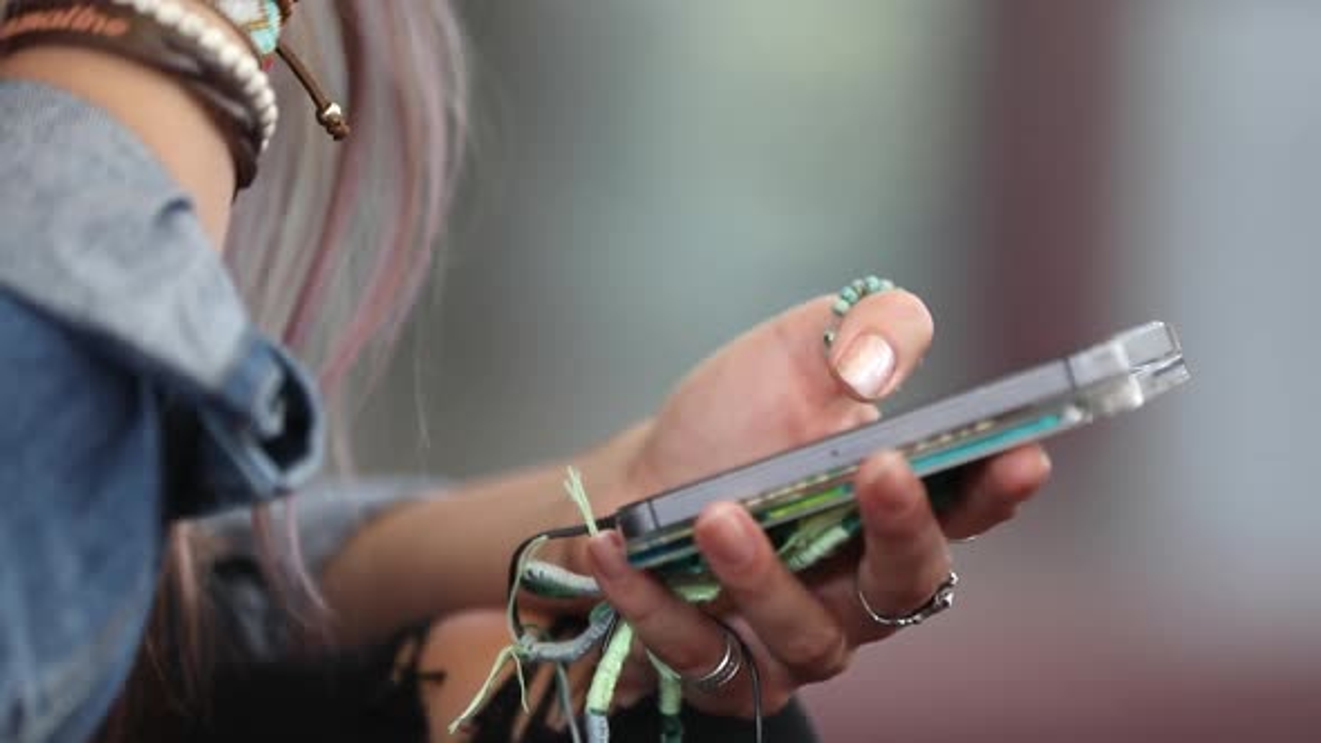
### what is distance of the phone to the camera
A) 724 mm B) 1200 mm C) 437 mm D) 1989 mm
C)

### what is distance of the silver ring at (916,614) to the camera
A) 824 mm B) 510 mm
B)

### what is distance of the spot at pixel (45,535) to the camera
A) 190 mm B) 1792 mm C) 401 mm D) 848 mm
C)

